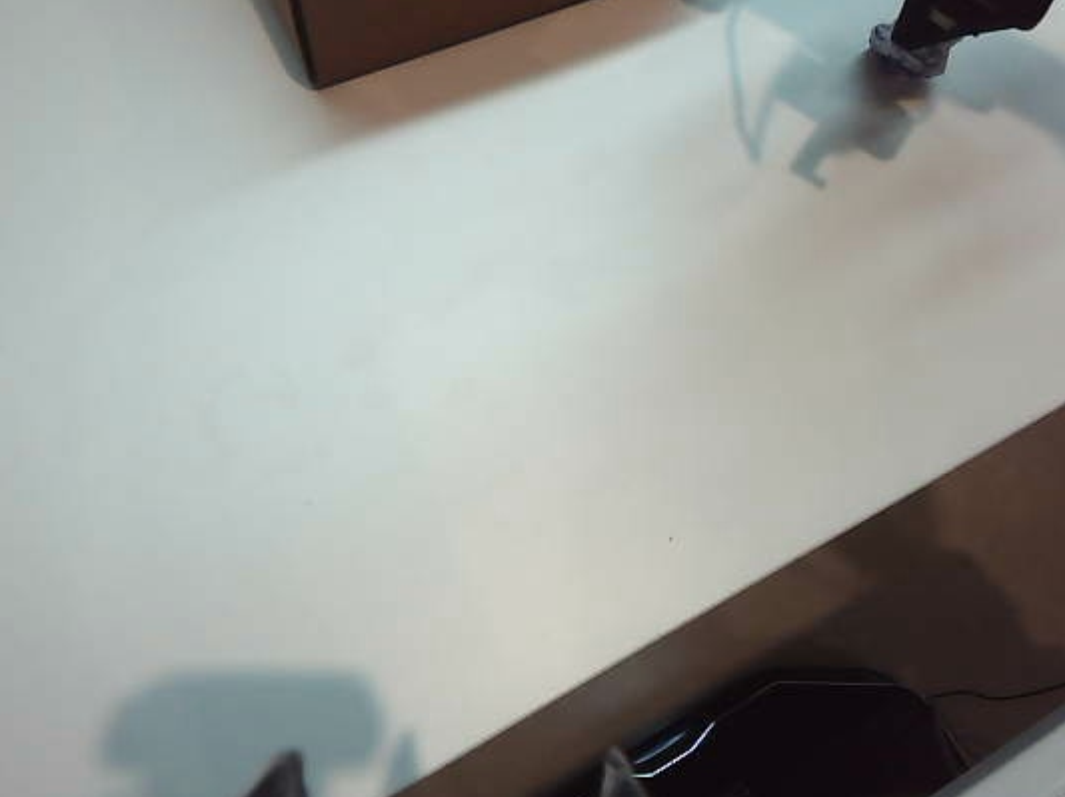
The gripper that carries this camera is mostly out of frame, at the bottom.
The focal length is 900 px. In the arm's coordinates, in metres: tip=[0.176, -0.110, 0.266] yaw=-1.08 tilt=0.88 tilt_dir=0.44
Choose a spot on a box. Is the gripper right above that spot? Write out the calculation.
Box: at (362, 6)
Where the gripper would land: (472, 785)
Gap right in the picture ≈ -0.059 m
Gap up in the picture ≈ 0.296 m
Picture right, in the arm's axes = (cos(yaw), sin(yaw)) = (cos(-1.08), sin(-1.08)) = (0.471, -0.882)
Picture up, in the arm's axes = (-sin(yaw), cos(yaw)) = (0.882, 0.471)
Move = gap right × picture right + gap up × picture up = -0.059 × (0.471, -0.882) + 0.296 × (0.882, 0.471) = (0.233, 0.191) m
Target = tip + move = (0.176, -0.110) + (0.233, 0.191) = (0.409, 0.081) m
Length of the move = √(0.233² + 0.191²) = 0.301 m
Lined up (within 0.02 m)? 0.301 ≥ 0.02, so no
